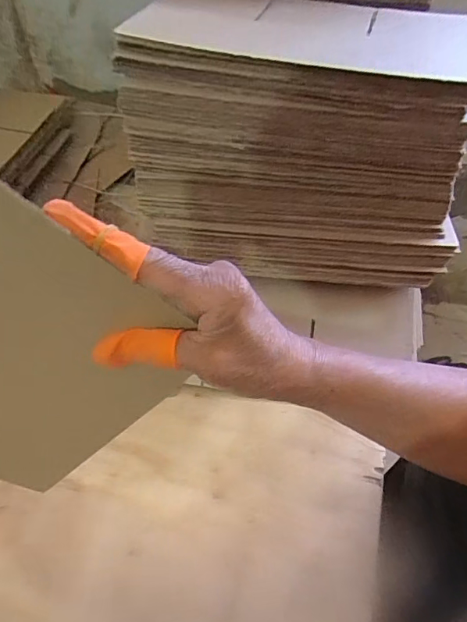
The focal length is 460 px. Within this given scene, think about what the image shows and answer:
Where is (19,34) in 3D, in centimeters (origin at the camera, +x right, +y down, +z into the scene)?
(-41.9, -53.9, 97.5)

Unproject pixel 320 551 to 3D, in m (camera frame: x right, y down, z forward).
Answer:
(0.081, 0.225, 0.413)

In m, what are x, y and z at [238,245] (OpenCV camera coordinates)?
(0.007, -0.074, 0.542)

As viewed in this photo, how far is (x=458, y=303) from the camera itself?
1.123 meters

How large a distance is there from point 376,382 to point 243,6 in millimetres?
462

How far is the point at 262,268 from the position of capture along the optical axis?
1.795 ft

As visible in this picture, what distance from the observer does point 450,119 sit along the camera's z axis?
0.418 metres

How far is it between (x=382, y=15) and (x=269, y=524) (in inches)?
21.83

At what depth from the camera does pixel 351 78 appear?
0.412 metres

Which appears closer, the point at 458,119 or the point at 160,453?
the point at 458,119

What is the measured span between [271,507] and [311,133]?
0.370 metres

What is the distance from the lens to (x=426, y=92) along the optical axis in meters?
0.402

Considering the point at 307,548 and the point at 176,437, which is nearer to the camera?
the point at 307,548

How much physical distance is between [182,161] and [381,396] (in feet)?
1.108

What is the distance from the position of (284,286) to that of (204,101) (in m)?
0.212

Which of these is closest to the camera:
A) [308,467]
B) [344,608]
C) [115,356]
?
[115,356]

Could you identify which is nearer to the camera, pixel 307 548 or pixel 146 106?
pixel 307 548

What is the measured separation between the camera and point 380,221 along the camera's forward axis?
1.677 feet

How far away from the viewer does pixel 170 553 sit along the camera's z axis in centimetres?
42.6

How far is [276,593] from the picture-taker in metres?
0.398

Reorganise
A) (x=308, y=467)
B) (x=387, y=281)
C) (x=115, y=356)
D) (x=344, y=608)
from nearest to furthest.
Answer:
1. (x=115, y=356)
2. (x=344, y=608)
3. (x=308, y=467)
4. (x=387, y=281)

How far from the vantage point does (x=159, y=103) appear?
1.556ft

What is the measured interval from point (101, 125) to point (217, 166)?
538 mm
